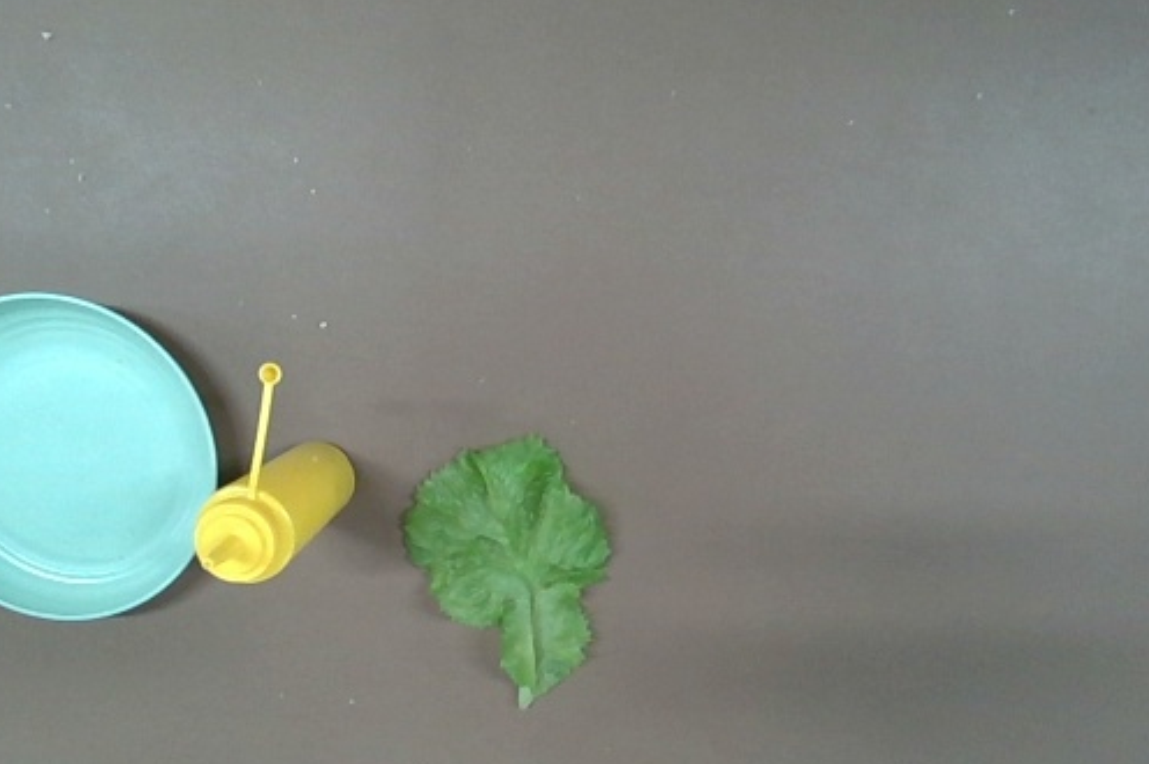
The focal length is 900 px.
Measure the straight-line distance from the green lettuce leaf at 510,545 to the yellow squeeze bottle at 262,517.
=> Somewhere around 18.1 cm.
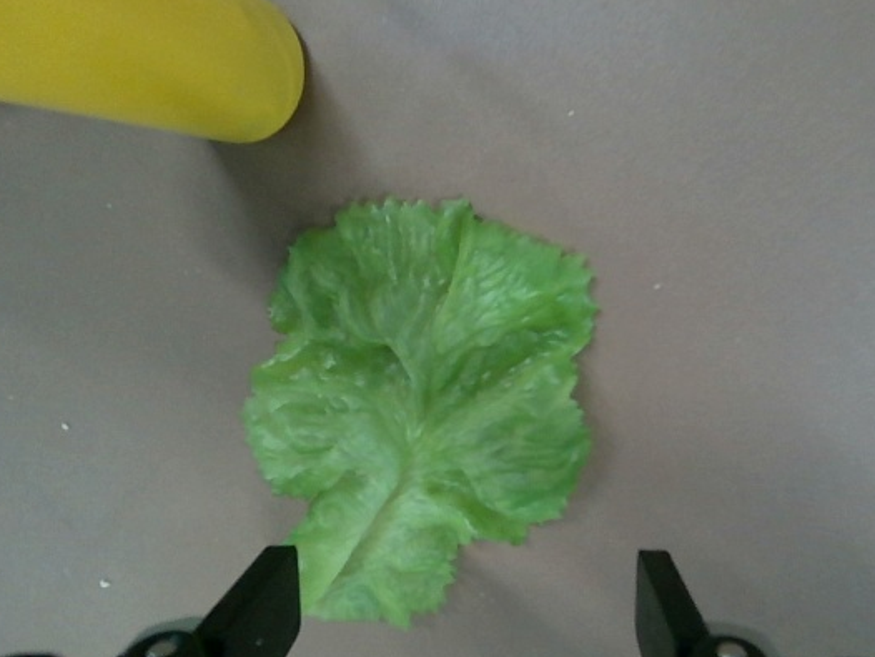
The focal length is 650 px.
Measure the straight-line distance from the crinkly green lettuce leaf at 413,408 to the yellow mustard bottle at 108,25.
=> Somewhere around 13.0 cm.
